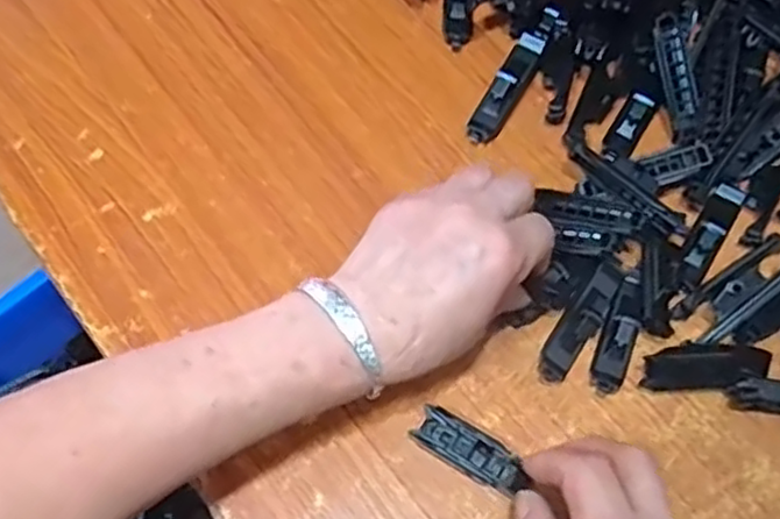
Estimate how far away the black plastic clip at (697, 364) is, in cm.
42.6
